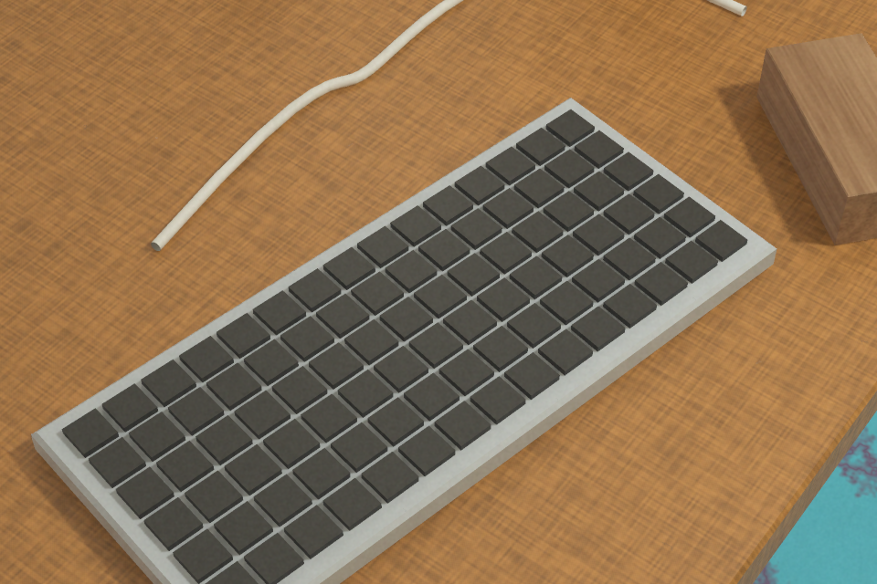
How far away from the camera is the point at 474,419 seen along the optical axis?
2.204ft

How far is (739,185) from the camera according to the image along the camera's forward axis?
2.561 feet

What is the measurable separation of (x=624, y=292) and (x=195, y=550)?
8.40 inches

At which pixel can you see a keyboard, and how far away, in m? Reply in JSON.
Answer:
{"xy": [401, 360], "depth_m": 0.691}

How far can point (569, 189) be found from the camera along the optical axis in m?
0.76

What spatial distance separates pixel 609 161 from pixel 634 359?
0.11 metres

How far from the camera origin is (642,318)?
70.9 cm

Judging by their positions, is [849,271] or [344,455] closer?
[344,455]

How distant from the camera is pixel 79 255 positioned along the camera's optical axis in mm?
753

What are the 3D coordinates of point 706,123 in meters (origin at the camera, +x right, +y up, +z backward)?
(0.129, 0.081, -0.808)

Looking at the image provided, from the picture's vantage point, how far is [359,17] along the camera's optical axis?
0.86 m

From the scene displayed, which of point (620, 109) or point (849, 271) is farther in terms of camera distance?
point (620, 109)

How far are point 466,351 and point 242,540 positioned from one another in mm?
125

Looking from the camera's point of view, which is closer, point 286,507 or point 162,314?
point 286,507

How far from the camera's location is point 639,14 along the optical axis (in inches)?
33.90

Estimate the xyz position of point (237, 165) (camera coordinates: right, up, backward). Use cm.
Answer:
(-9.4, 5.9, -78.6)

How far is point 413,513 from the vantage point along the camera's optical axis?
64.8 centimetres
